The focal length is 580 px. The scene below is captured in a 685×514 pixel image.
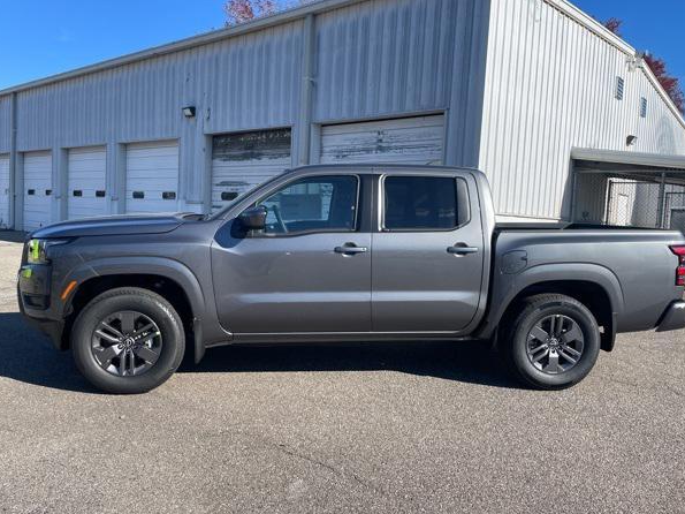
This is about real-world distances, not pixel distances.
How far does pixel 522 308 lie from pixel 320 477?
239 centimetres

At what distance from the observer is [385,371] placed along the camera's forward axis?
5.24m

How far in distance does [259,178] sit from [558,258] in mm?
9841

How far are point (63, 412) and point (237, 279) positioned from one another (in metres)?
1.54

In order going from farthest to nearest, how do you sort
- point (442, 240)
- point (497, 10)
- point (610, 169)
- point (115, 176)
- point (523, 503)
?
point (115, 176), point (610, 169), point (497, 10), point (442, 240), point (523, 503)

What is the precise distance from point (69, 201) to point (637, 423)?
63.4 feet

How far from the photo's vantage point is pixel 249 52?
13.5 metres

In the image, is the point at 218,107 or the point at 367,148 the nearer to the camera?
the point at 367,148

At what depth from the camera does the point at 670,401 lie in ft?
15.5

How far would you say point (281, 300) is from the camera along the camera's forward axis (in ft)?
14.9

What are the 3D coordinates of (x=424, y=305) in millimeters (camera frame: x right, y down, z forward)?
(663, 397, 4680)

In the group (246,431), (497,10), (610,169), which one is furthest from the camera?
(610,169)

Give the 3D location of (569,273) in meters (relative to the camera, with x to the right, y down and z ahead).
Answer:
(1.86, 0.14, 4.74)

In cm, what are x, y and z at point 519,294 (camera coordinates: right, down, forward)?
(151, 32, 490)

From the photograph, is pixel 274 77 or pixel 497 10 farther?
pixel 274 77

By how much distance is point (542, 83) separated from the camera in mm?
11372

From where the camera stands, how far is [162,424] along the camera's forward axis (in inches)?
155

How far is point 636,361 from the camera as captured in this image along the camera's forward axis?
5906 mm

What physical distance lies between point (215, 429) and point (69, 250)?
177cm

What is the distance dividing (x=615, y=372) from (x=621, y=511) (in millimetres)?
2718

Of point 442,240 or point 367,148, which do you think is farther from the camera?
point 367,148

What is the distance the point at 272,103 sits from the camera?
1305cm

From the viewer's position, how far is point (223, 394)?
4.55 meters
